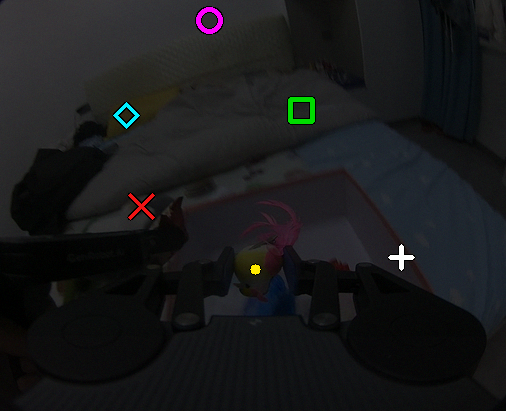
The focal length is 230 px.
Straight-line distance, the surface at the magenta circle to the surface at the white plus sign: 2064 mm.
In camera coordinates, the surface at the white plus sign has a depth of 251 mm.
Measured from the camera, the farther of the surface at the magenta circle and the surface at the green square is the surface at the magenta circle.
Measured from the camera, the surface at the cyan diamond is 1563 mm away.
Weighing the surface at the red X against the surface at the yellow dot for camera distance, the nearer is the surface at the yellow dot.
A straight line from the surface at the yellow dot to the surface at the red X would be 428 mm long.
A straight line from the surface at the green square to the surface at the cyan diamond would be 1399 mm long.
